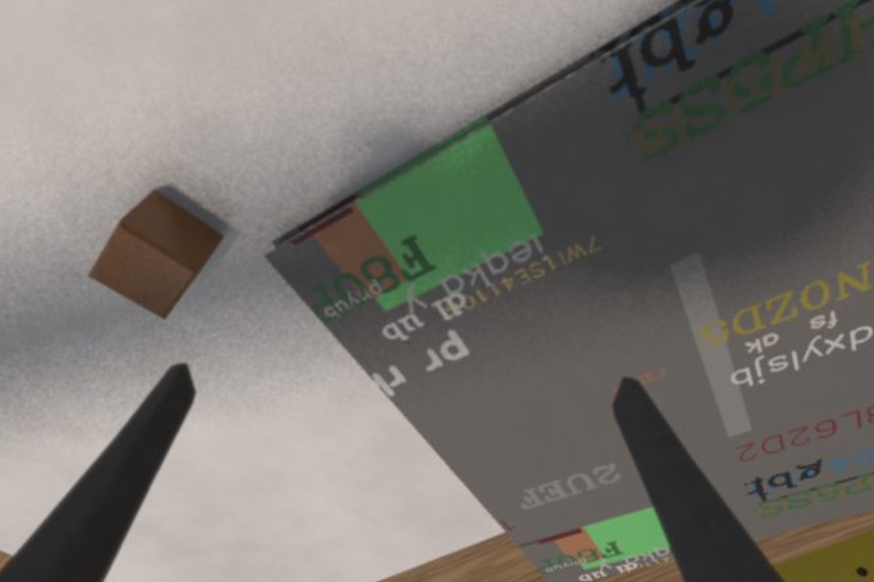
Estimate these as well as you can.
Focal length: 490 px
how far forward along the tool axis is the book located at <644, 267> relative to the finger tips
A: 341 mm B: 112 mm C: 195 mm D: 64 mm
D
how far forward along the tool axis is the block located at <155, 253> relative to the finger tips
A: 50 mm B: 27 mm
A
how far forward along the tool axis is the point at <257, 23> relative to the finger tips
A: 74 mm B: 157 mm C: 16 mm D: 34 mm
A
